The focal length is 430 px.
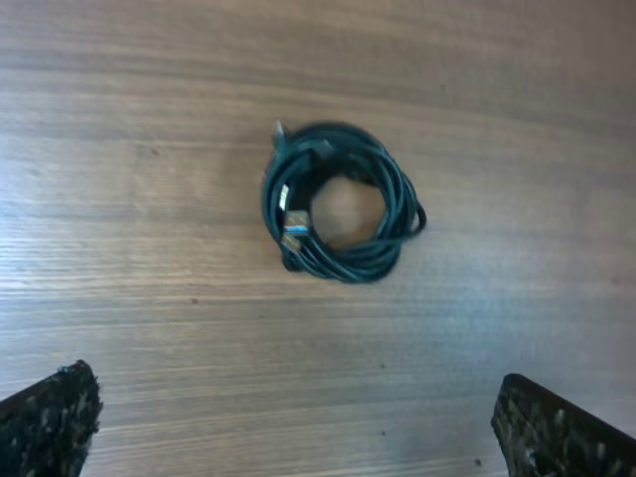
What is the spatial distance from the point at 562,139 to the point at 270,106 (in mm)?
267

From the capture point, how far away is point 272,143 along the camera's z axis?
30.9 cm

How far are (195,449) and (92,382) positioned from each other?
0.223m

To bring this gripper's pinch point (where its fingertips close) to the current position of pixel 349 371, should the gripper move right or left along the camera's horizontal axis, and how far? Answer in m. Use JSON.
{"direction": "right", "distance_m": 0.027}

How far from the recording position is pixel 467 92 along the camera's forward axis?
1.191 ft

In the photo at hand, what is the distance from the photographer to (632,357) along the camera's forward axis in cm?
40.8

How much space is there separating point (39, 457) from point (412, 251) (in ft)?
0.967

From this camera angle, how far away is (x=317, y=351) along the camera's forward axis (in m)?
0.313

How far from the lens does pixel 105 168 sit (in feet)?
0.899

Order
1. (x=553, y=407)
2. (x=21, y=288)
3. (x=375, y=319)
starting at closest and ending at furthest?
1. (x=553, y=407)
2. (x=21, y=288)
3. (x=375, y=319)

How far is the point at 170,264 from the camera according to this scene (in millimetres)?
284

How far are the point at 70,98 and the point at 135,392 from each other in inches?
7.67

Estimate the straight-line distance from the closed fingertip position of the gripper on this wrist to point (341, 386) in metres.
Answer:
0.236

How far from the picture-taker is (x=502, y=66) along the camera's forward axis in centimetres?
37.6

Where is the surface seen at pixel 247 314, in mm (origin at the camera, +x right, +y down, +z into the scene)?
(-50, 53, 298)

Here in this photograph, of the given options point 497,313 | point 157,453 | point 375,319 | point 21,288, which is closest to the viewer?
point 21,288

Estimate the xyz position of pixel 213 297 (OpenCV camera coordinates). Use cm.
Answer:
(-7.1, 4.0, 29.2)

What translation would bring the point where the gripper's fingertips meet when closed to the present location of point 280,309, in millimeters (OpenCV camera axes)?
(-23, 16, 211)

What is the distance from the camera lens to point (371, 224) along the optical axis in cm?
33.0

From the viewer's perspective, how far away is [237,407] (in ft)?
0.964

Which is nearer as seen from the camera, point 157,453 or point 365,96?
point 157,453

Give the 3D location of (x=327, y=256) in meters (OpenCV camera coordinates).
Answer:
(0.006, 0.012, 0.286)

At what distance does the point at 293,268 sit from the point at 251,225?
0.140 ft

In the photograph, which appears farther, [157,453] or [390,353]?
[390,353]

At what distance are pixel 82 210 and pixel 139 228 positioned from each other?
0.120 ft

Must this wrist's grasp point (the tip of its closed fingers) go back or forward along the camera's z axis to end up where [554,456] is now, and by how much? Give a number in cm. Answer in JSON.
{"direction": "back", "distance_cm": 1.8}

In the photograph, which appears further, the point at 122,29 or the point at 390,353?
the point at 390,353
